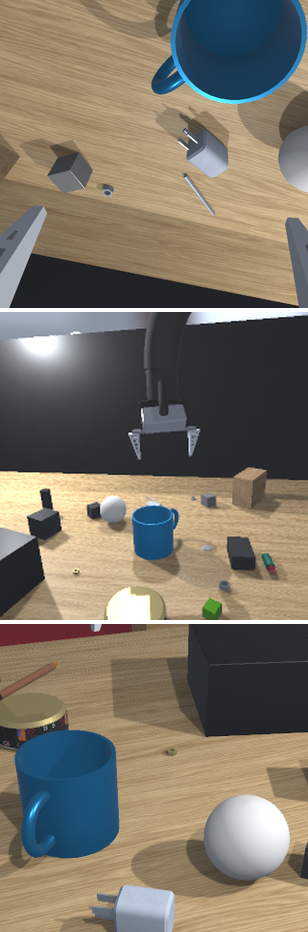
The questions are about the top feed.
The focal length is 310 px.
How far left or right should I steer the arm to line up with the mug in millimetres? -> right: 39 mm
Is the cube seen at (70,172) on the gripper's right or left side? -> left
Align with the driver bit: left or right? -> right
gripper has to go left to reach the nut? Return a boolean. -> true
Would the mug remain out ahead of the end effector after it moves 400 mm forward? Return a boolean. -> false
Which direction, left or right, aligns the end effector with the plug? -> right
